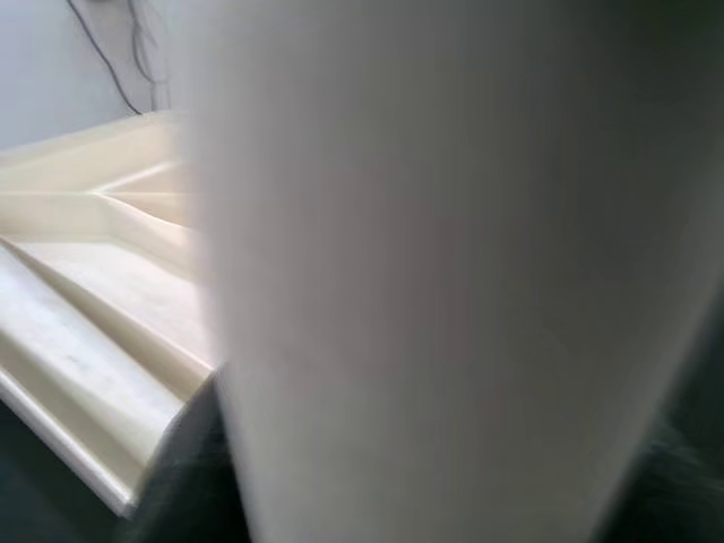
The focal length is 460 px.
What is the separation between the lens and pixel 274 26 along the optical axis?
0.05 meters

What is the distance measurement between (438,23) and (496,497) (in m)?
0.06

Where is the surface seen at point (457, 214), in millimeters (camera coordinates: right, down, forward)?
(10, -6, 50)

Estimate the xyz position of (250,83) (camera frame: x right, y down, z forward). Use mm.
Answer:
(-13, -21, 52)

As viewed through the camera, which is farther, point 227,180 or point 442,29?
point 227,180

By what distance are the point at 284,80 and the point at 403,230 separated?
2.2 centimetres

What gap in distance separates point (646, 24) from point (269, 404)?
2.43 inches

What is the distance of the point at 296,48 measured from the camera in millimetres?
51

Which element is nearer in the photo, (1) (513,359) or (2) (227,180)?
(1) (513,359)

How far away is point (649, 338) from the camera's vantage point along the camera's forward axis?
0.06 metres

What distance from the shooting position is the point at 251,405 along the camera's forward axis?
6.6 cm

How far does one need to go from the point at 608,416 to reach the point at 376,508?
0.04 meters

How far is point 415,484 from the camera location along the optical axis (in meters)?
0.06

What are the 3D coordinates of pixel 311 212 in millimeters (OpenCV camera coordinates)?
(-6, -7, 55)

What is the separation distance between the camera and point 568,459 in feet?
0.21

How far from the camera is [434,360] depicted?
0.181 feet

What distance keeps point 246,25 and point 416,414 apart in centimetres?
5.1

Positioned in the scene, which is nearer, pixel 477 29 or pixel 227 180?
pixel 477 29

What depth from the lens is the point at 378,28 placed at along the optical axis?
4.7cm

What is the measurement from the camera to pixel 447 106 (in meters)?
0.05

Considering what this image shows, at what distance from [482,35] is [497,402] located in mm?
42
